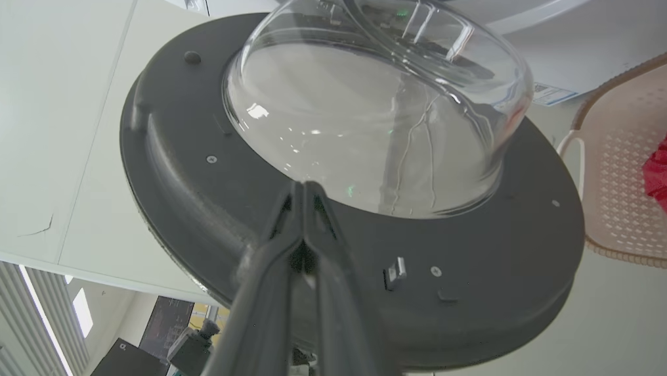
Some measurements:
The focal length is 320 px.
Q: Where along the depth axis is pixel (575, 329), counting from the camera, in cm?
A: 58.6 centimeters
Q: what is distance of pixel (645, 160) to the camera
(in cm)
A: 50.4 centimeters
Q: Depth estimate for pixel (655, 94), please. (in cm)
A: 47.0 centimeters
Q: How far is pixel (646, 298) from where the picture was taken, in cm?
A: 49.6 centimeters
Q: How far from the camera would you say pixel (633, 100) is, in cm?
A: 48.3 centimeters
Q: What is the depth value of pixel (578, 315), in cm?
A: 58.6 centimeters
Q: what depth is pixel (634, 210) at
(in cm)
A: 48.6 centimeters
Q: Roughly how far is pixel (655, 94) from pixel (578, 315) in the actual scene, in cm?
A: 36.4 centimeters
